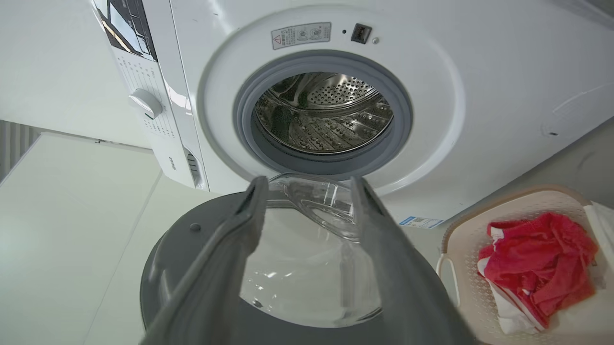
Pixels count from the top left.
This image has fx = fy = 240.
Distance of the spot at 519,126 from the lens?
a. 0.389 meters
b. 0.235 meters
a
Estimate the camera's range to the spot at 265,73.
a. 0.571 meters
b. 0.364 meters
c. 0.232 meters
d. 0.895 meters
b
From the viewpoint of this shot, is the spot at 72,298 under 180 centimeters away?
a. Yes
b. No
a
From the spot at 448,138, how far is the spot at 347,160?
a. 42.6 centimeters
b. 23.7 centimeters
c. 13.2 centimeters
b
